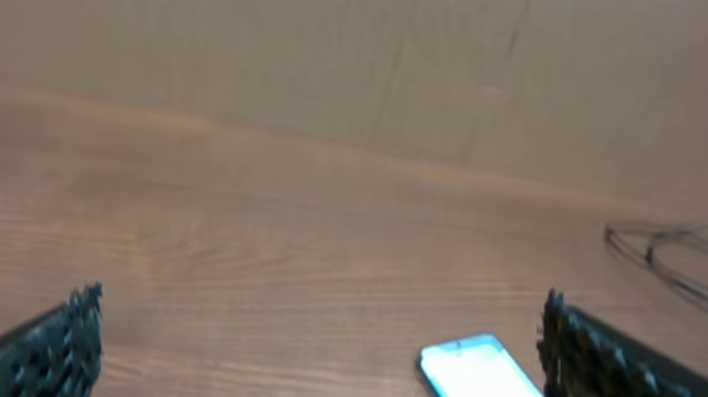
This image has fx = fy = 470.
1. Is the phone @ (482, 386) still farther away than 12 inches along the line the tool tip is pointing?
no
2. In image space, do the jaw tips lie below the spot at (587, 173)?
yes
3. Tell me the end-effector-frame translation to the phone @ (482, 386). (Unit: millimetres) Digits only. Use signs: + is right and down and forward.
[110, 212, 151]
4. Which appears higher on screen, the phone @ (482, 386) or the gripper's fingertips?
the gripper's fingertips
